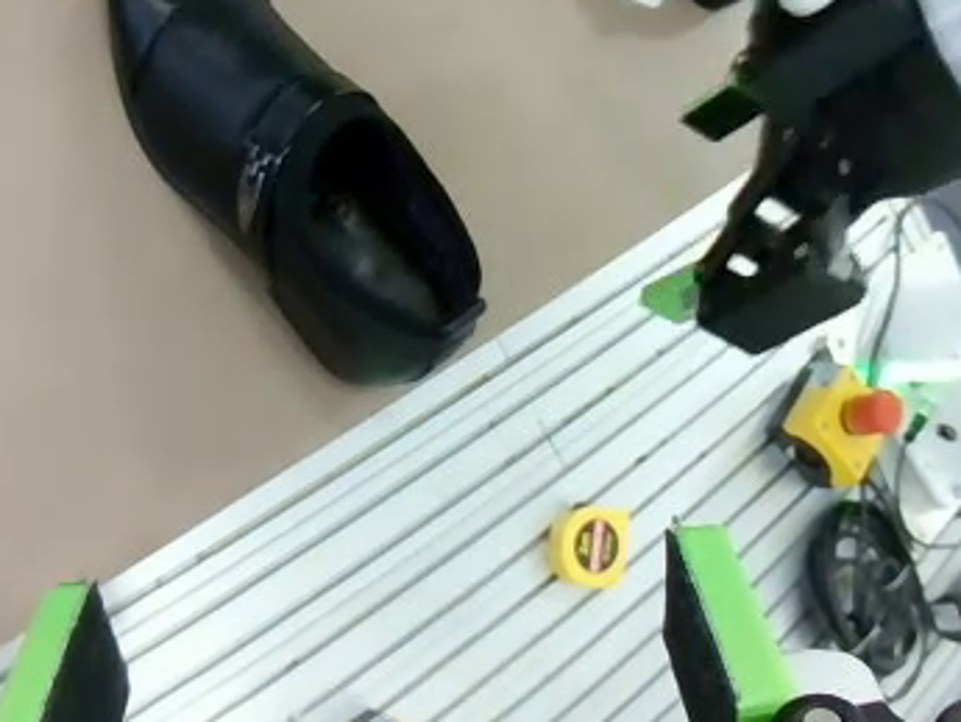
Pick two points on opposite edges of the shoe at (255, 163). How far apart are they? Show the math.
True span ≈ 9.6 cm
Edge pixels: (200, 211), (350, 82)
Span in the image = √((350 - 200)² + (211 - 82)²) = 198 px
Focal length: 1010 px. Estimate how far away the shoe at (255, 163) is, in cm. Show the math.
Distance = focal length × true span / span in the image = 1010 × 9.6 / 198 = 49.0 cm
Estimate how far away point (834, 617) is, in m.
0.772
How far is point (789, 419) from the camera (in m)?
0.795
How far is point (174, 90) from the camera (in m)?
0.466
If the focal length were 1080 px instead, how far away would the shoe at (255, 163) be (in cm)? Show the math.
Distance = focal length × true span / span in the image = 1080 × 9.6 / 198 = 52.4 cm
